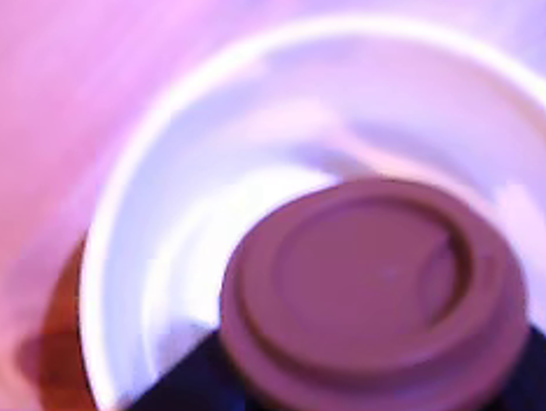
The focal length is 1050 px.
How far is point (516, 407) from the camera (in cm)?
9.5
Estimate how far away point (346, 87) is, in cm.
17.1
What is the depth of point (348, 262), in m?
0.095
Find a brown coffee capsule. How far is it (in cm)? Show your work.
Position in the image: (374, 295)
Edges: (270, 408), (520, 267)
Size in the image = √((520 - 270)² + (408 - 267)²) = 287 px
Actual size ≈ 2.6 cm
Distance from the camera = focal length × actual size / size in the image = 1050 × 2.6 / 287 = 9.5 cm
